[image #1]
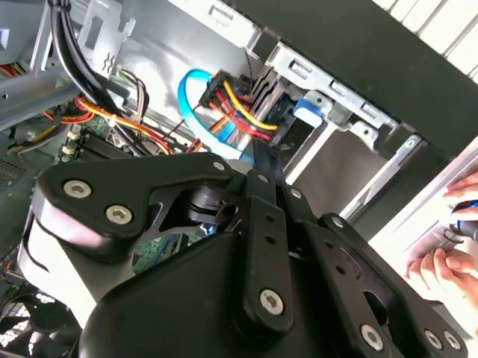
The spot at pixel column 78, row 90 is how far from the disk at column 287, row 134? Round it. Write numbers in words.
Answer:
twenty-two centimetres
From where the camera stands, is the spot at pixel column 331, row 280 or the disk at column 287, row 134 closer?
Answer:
the spot at pixel column 331, row 280
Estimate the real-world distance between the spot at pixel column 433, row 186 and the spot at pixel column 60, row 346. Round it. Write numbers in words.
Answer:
forty-eight centimetres
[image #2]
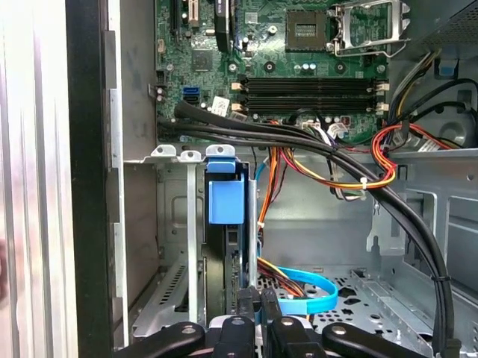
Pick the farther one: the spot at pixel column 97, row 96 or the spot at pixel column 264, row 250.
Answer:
the spot at pixel column 264, row 250
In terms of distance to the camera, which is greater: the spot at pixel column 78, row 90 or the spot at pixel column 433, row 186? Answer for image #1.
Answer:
the spot at pixel column 433, row 186
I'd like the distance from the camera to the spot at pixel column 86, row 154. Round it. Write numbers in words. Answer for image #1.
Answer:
thirty-four centimetres
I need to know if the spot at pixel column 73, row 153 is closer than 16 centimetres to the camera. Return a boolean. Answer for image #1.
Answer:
false
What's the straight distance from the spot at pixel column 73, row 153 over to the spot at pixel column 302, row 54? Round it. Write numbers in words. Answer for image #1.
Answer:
twenty-eight centimetres
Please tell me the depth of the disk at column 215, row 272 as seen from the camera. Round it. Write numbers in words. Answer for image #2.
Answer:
nineteen centimetres
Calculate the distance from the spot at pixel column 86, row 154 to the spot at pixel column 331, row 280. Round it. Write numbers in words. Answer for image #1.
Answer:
thirty-three centimetres
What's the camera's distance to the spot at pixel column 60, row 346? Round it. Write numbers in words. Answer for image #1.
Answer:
thirty-two centimetres
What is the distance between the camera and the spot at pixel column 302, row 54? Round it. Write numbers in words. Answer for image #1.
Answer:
fifteen centimetres
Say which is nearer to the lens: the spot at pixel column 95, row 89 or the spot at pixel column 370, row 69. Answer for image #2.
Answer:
the spot at pixel column 95, row 89
